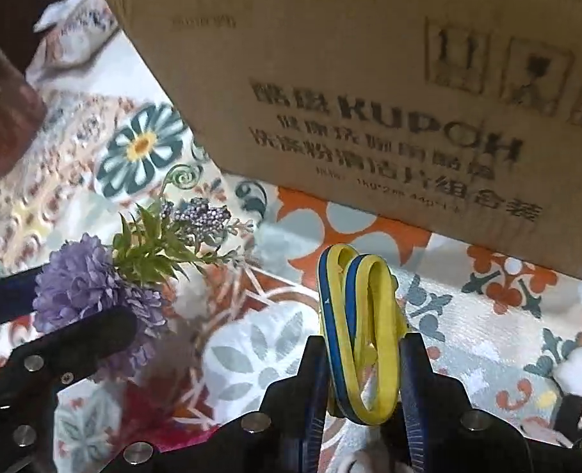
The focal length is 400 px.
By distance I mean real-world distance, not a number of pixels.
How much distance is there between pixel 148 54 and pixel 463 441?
0.600 ft

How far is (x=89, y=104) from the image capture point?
0.36m

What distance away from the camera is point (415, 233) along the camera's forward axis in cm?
19.8

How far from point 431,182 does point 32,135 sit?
1.414ft

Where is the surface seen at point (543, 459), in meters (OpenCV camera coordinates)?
(0.050, 0.047, 0.060)

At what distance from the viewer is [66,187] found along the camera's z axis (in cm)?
30.8

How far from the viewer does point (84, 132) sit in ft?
1.11

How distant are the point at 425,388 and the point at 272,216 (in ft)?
0.51

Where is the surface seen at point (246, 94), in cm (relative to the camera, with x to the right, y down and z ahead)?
(-2.0, -5.8, 15.5)

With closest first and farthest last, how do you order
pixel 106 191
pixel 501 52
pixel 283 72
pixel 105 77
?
pixel 501 52 < pixel 283 72 < pixel 106 191 < pixel 105 77

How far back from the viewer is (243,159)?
0.22m

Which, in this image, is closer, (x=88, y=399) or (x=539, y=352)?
(x=539, y=352)

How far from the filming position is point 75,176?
1.019 feet

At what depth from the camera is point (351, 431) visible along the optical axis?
0.540 feet

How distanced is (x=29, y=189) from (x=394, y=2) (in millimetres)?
384

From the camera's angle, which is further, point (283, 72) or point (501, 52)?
point (283, 72)

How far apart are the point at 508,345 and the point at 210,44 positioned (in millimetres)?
182

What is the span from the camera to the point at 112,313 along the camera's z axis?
13.2 centimetres

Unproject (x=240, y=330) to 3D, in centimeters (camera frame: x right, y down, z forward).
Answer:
(-2.7, 4.9, 20.3)

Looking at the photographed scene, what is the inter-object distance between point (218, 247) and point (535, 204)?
0.17 metres

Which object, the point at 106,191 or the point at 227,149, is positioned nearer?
the point at 227,149

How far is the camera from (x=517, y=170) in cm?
11.6

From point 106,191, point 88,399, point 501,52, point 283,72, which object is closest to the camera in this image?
point 501,52
